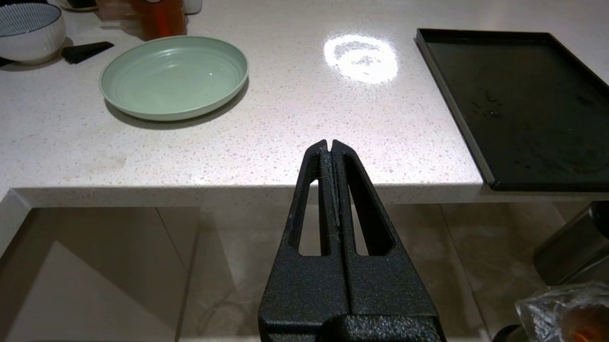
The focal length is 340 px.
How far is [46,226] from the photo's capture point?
1.462ft

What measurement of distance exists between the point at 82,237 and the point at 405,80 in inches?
21.97

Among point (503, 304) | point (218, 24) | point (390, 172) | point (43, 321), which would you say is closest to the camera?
point (390, 172)

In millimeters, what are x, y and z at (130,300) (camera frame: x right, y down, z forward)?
(-354, 263, 680)

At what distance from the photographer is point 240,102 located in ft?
1.540

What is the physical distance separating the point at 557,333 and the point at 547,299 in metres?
0.077

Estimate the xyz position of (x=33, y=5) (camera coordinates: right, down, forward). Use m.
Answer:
(-0.428, -0.261, 0.526)

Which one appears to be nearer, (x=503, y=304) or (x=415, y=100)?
(x=415, y=100)

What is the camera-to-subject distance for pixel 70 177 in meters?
0.368

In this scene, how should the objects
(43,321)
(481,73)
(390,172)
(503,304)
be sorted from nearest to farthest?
(390,172) < (43,321) < (481,73) < (503,304)

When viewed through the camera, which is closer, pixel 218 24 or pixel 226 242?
pixel 218 24

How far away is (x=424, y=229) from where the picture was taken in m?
1.354

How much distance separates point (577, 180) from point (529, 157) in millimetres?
53

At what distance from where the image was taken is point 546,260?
1.213 m

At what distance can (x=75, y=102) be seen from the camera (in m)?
0.457

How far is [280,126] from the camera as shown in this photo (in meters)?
0.437

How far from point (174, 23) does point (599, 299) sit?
44.44 inches

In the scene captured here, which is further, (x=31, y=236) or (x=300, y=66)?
(x=300, y=66)

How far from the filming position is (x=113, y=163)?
0.384m

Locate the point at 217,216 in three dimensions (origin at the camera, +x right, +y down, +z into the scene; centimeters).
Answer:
(-35.4, 18.4, 136.4)

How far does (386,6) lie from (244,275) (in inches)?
37.68

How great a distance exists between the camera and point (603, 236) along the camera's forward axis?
0.991 m

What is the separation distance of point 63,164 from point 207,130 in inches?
6.47
